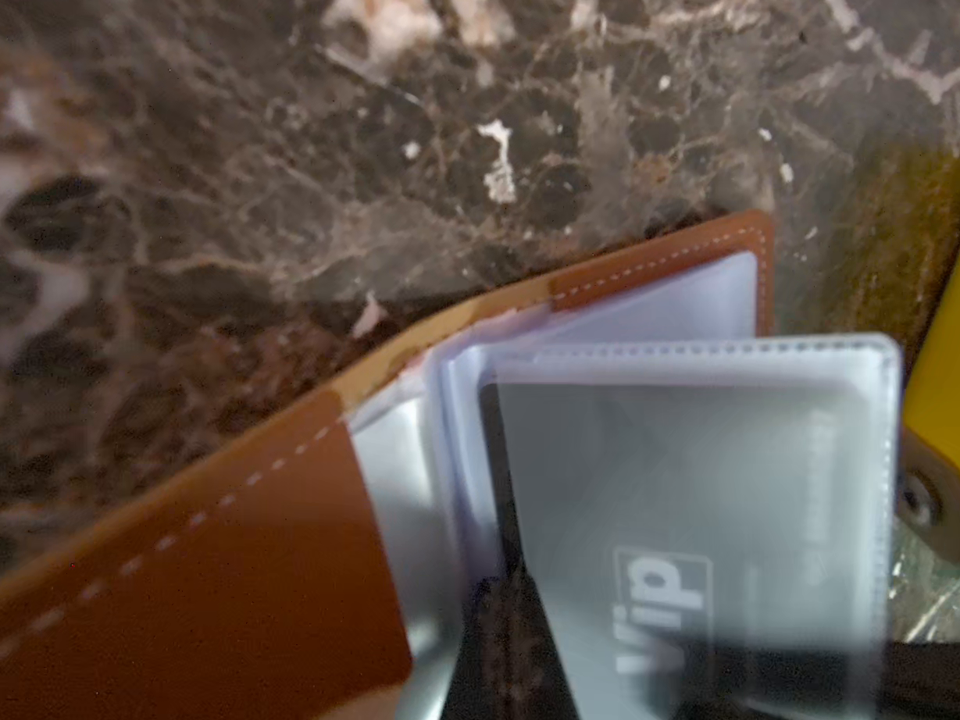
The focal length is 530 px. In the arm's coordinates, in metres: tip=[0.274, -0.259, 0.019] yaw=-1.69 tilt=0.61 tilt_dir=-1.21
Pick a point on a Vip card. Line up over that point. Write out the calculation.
Vip card: pixel (662, 582)
Where the gripper would land: (479, 583)
Gap right in the image ≈ 0.020 m
Gap up in the image ≈ 0.009 m
Image right, in the arm's axes = (cos(yaw), sin(yaw)) = (cos(-1.69), sin(-1.69)) = (-0.119, -0.993)
Image up, in the arm's axes = (-sin(yaw), cos(yaw)) = (0.993, -0.119)
Move = gap right * image right + gap up * image up = 0.020 * (-0.119, -0.993) + 0.009 * (0.993, -0.119) = (0.007, -0.021) m
Target = tip + move = (0.274, -0.259) + (0.007, -0.021) = (0.281, -0.280) m
Length of the move = sqrt(0.007^2 + (-0.021)^2) = 0.022 m
Lined up before the move (within 0.02 m)? 0.022 >= 0.02, so no
